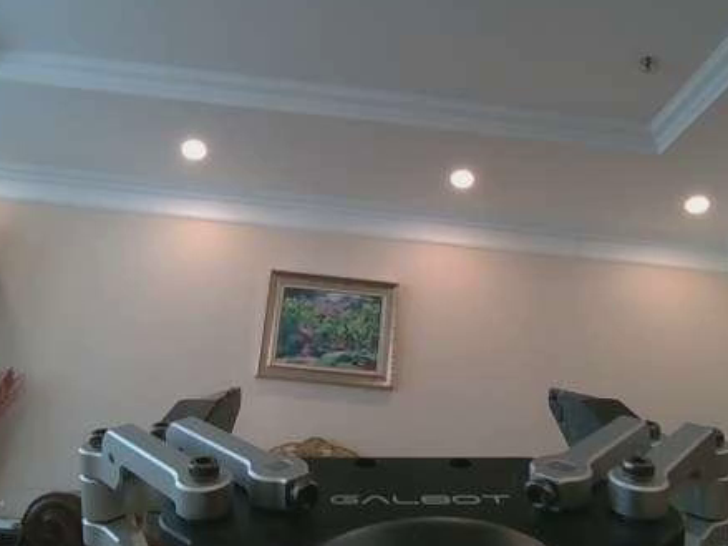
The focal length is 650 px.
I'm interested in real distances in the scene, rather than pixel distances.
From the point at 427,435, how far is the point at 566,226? They're about 165 centimeters apart.
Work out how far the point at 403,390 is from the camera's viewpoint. 384 centimeters, roughly.
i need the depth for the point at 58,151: 383 centimeters from the camera.
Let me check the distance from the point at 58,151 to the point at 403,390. The distance is about 249 centimeters.
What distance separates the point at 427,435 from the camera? Somewhere near 376 centimeters.
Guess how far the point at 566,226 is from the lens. Estimated at 426 centimeters.
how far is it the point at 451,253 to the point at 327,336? The distance is about 97 centimeters.
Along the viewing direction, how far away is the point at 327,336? Its depth is about 391 centimeters.
